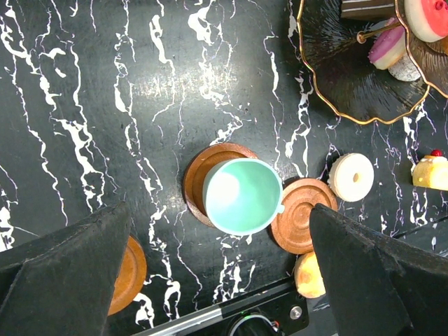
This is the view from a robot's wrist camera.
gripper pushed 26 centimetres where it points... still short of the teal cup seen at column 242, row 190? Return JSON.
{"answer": false}
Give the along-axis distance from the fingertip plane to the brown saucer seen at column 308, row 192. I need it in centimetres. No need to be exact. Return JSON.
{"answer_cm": 17}
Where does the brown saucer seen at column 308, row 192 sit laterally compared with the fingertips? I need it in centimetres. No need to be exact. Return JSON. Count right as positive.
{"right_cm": 12}
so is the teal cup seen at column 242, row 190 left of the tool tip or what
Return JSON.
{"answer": false}
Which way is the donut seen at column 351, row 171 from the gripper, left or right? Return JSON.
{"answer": "right"}
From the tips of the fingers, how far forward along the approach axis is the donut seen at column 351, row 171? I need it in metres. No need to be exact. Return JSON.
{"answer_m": 0.19}
